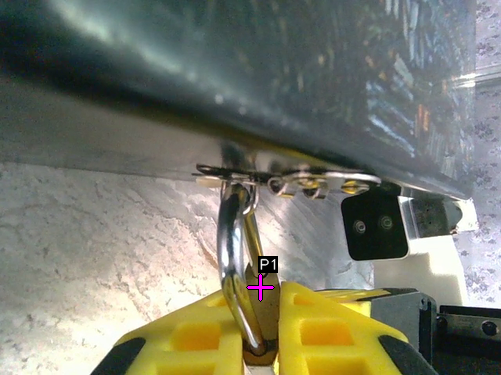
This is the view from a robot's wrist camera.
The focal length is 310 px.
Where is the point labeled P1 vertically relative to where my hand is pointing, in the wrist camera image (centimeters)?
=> 0.9 cm up
